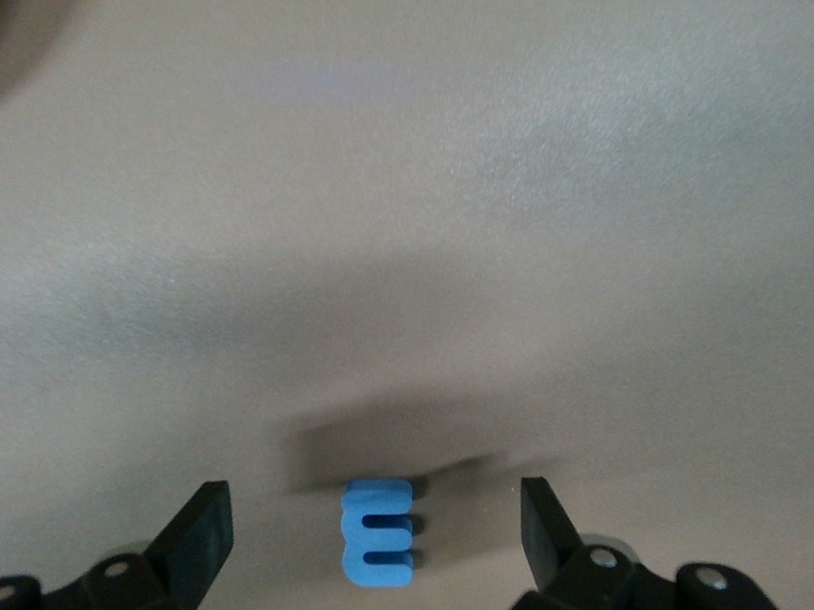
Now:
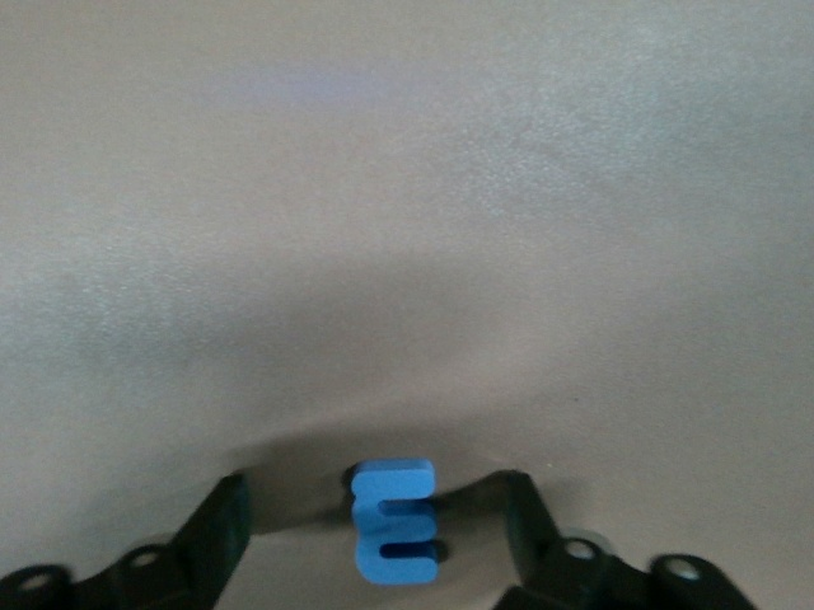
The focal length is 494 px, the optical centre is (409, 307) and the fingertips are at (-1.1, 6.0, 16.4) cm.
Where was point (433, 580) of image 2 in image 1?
[408, 583]
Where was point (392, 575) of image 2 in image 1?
[373, 578]
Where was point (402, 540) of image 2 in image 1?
[383, 549]
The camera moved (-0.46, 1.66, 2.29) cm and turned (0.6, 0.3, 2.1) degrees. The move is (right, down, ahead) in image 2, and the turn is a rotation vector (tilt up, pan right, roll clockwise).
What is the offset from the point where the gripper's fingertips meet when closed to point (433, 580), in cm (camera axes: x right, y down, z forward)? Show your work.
Match in image 1: (408, 583)
Lens distortion: small
With the camera's turn undone = (408, 583) rotated by (-0.6, -0.3, -2.1) degrees = (416, 590)
Shift in x = 416 - 433 = -17 px
Pixels from centre = 416 - 409 = 7 px
Depth = (focal length * move right - pixels from centre * move ahead) / shift = (494 * (-0.46) - 7 * 2.29) / (-17) = (-227.24 - 16.03) / (-17) = -243.27 / (-17) = 14.3 cm
Right of the camera = (x - centre x) * depth / focal length = (433 - 409) * 14.3 / 494 = 0.7 cm
Down from the camera = (y - centre y) * depth / focal length = (580 - 307) * 14.3 / 494 = 7.9 cm
From the fingertips = (right, down, depth) - fingertips = (0.7, 7.9, 14.3) - (-1.1, 6.0, 16.4) = (1.8, 1.9, -2.1) cm
Is that point where the fingertips would close? maybe
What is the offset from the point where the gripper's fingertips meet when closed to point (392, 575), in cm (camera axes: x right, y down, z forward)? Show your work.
Match in image 1: (373, 578)
Lens distortion: small, but there's too little parallax to triangulate reliably
Depth ~ 14.6 cm
Right of the camera = (x - centre x) * depth / focal length = (392 - 409) * 14.6 / 494 = -0.5 cm
Down from the camera = (y - centre y) * depth / focal length = (575 - 307) * 14.6 / 494 = 7.9 cm
From the fingertips = (right, down, depth) - fingertips = (-0.5, 7.9, 14.6) - (-1.1, 6.0, 16.4) = (0.6, 1.9, -1.8) cm
Is that point where the fingertips would close? no
